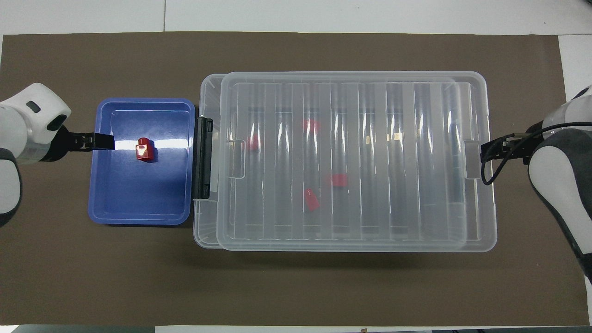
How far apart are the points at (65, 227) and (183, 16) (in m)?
0.660
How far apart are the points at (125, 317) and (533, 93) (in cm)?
125.1
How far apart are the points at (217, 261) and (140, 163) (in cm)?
33.1
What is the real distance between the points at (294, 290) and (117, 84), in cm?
74.3
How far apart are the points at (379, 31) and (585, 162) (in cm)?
67.5
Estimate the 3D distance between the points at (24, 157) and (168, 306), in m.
0.513
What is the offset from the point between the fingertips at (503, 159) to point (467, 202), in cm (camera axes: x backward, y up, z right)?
0.0, -9.3, -7.6
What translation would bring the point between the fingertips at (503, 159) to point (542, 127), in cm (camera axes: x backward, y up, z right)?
15.0, 4.9, -3.4
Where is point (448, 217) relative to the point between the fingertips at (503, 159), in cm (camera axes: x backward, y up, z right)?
1.4, -12.2, -12.4
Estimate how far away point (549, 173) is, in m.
0.385
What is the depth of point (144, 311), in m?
0.809
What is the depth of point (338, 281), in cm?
82.2
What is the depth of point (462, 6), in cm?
91.3
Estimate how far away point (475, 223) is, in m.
0.662
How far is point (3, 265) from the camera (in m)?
0.824
